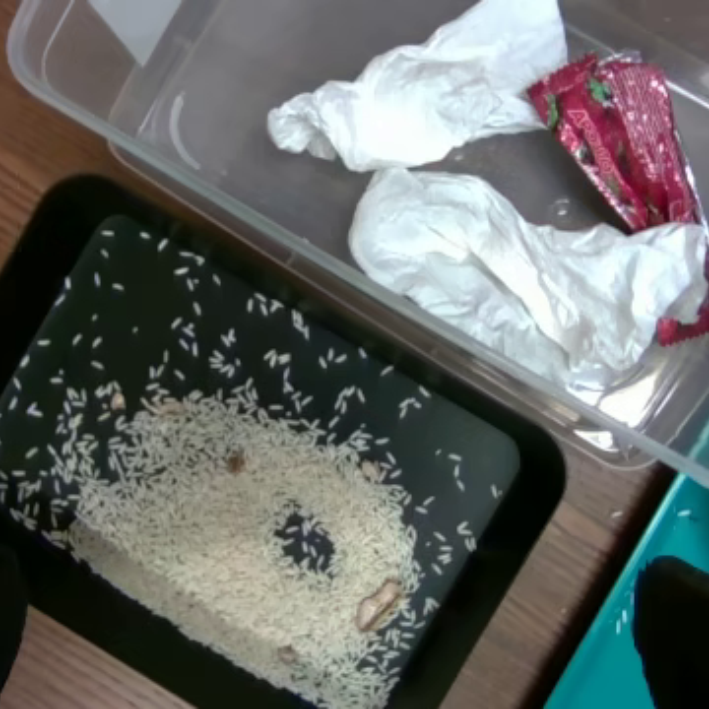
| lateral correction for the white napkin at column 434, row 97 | Right. |
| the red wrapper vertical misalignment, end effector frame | Up 0.05 m. |
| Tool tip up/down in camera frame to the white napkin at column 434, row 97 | Up. |
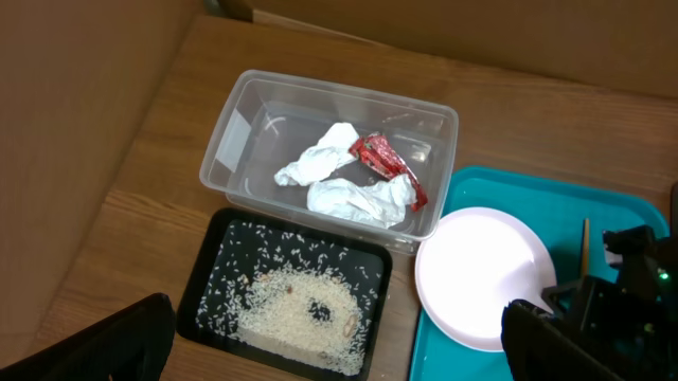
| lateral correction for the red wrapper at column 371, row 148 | Right. |
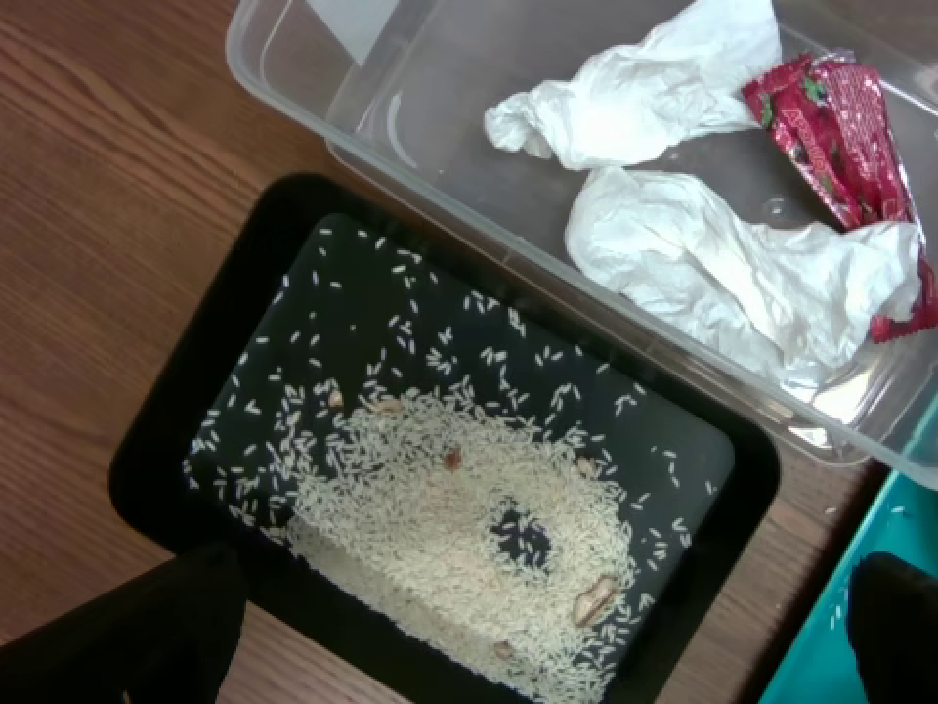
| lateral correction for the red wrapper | Right. |
